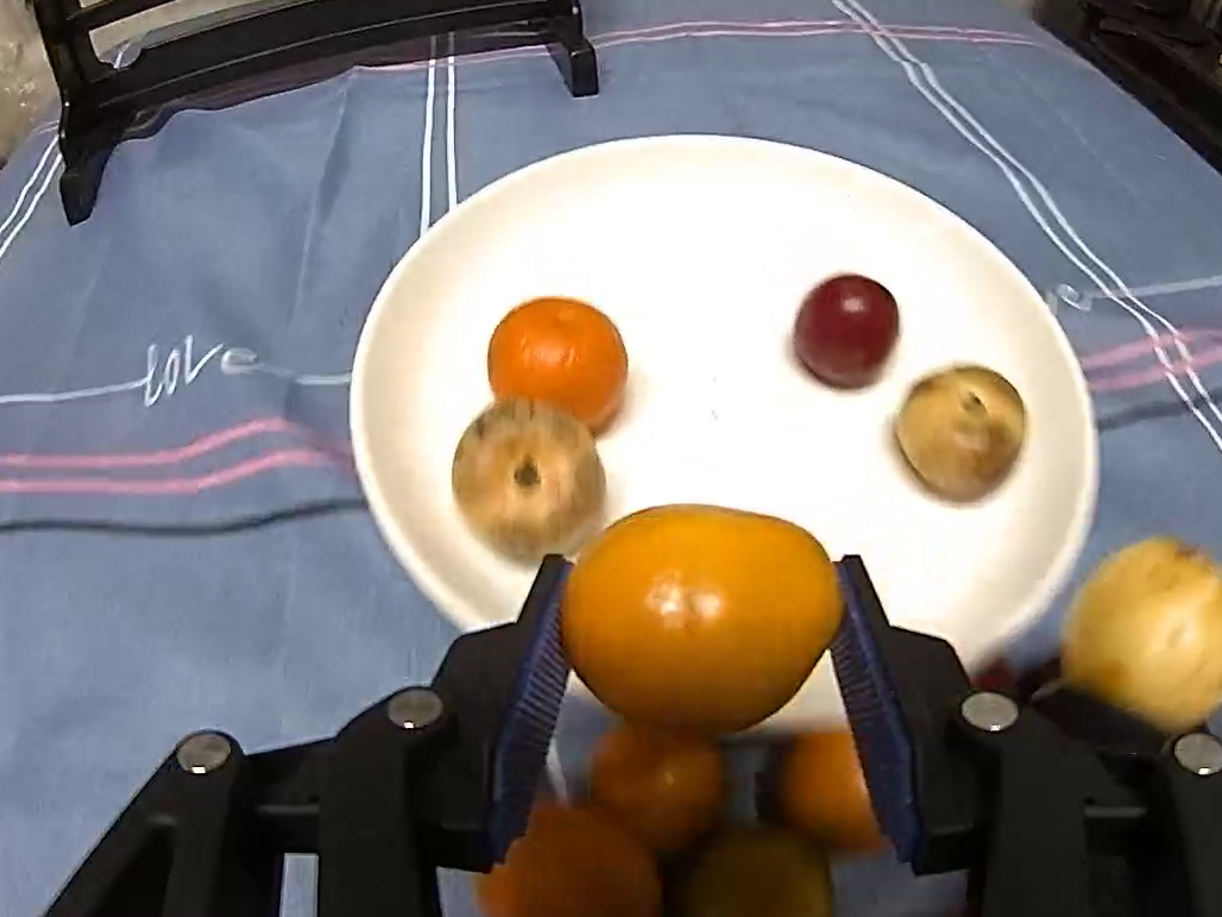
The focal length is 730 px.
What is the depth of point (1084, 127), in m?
0.429
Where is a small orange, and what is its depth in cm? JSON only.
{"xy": [556, 359], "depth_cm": 21.8}
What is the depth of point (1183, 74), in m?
0.948
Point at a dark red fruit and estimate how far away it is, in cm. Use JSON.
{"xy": [846, 331], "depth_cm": 24.7}
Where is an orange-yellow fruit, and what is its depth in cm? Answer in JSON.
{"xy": [701, 614], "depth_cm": 9.3}
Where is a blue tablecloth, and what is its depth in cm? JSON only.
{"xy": [104, 582], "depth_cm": 18.4}
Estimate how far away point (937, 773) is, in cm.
7.0
